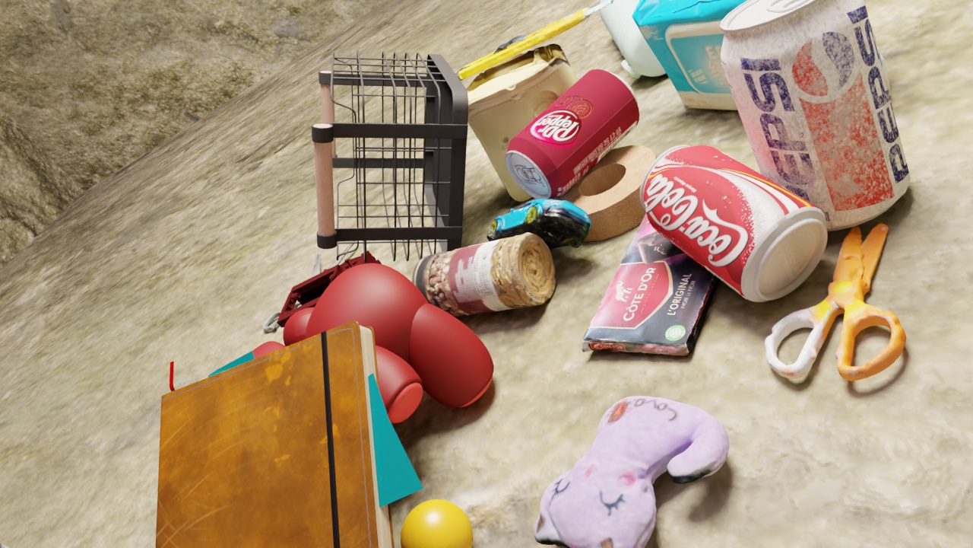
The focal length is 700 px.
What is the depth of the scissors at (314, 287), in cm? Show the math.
Edges: (267, 333), (365, 251)
Actual size across the view ≈ 14.1 cm
Size in the image = √((365 - 267)² + (333 - 251)²) = 128 px
Distance from the camera = focal length · actual size / size in the image = 700 · 14.1 / 128 = 77.1 cm
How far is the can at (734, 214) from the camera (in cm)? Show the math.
Edges: (648, 170), (812, 272)
Actual size across the view ≈ 11.8 cm
Size in the image = √((812 - 648)² + (272 - 170)²) = 193 px
Distance from the camera = focal length · actual size / size in the image = 700 · 11.8 / 193 = 42.8 cm
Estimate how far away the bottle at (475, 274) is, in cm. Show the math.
Edges: (417, 287), (552, 257)
Actual size across the view ≈ 11.1 cm
Size in the image = √((552 - 417)² + (287 - 257)²) = 138 px
Distance from the camera = focal length · actual size / size in the image = 700 · 11.1 / 138 = 56.3 cm
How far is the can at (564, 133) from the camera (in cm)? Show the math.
Edges: (518, 184), (628, 85)
Actual size across the view ≈ 12.6 cm
Size in the image = √((628 - 518)² + (184 - 85)²) = 148 px
Distance from the camera = focal length · actual size / size in the image = 700 · 12.6 / 148 = 59.6 cm
